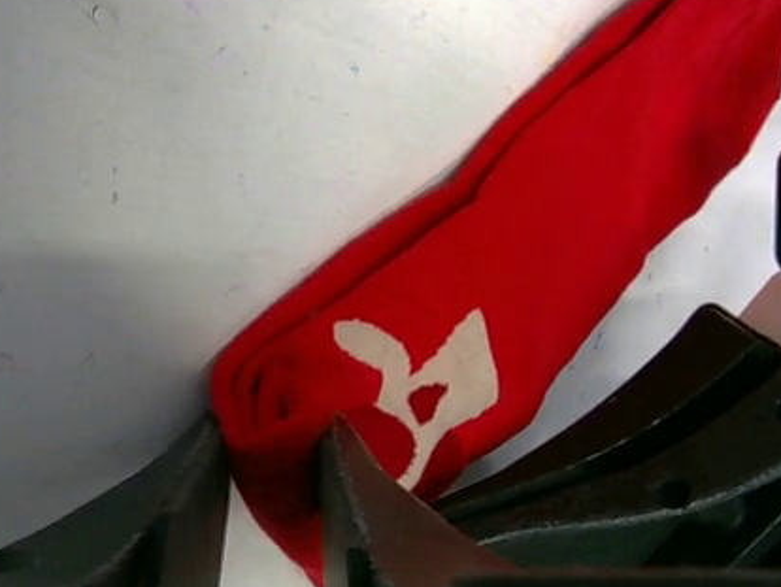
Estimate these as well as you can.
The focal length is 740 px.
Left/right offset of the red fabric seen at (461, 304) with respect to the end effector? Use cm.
4.3cm right
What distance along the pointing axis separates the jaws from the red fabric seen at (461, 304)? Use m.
approx. 0.035m
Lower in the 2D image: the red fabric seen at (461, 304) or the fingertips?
the fingertips
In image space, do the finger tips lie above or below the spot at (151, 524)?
above
